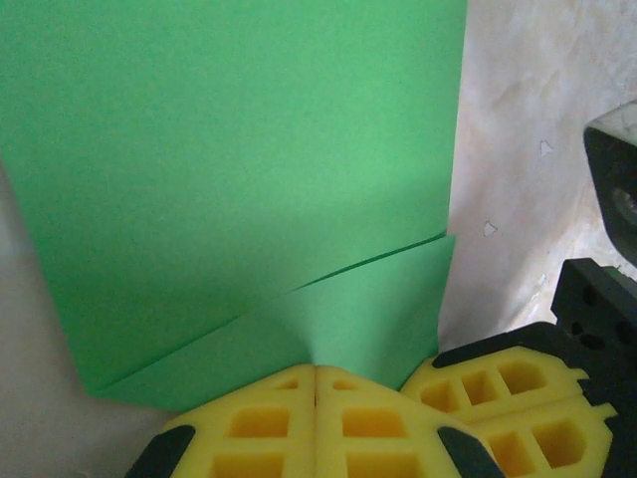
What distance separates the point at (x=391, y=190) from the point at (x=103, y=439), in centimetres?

8.0 centimetres

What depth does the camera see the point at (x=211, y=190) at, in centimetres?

6.7 centimetres

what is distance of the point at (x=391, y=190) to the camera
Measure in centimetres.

10.0 centimetres

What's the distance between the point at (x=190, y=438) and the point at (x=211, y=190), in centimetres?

4.0 centimetres

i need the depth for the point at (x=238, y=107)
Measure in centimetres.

6.7 centimetres

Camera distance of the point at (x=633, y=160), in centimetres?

7.9 centimetres

